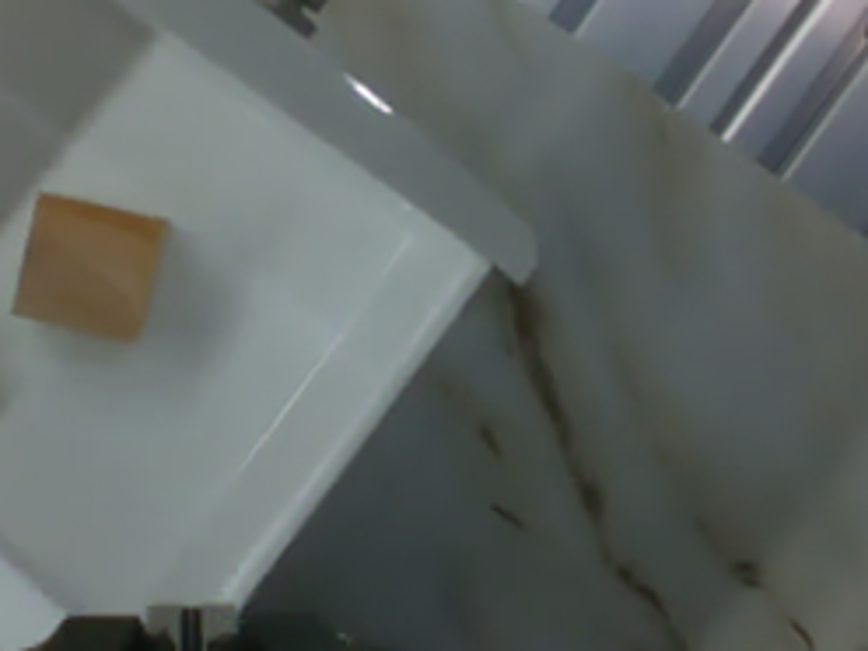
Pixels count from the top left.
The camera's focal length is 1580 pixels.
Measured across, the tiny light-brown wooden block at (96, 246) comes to 30 millimetres.
